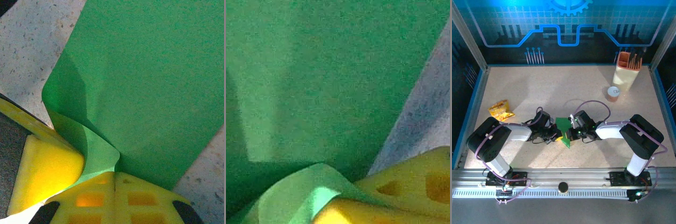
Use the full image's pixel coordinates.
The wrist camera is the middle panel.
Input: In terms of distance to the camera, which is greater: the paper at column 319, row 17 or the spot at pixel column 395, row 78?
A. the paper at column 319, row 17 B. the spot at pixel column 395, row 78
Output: B
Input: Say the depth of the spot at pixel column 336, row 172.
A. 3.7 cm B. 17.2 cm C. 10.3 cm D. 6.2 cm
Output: C
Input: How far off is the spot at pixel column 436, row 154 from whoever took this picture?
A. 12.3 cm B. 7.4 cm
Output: A
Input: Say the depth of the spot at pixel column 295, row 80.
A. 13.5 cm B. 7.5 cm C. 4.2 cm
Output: B
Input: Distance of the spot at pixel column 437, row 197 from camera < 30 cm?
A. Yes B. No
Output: A
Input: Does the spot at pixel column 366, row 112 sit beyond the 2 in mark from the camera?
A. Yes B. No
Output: A
